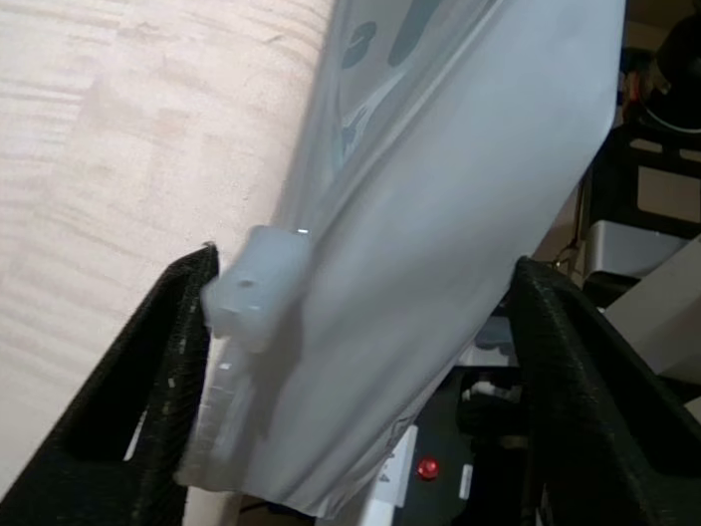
Seen from the camera, point (49, 54) lies at a depth of 14.1 inches.
The range from the camera to point (47, 412) is 10.7 inches.
Straight-line distance, point (158, 27) to point (291, 39): 3.1 inches.
Point (190, 15) lies at roughly 15.2 inches from the camera.
Taking depth into account, point (231, 27) and point (269, 138) are 3.2 inches apart.
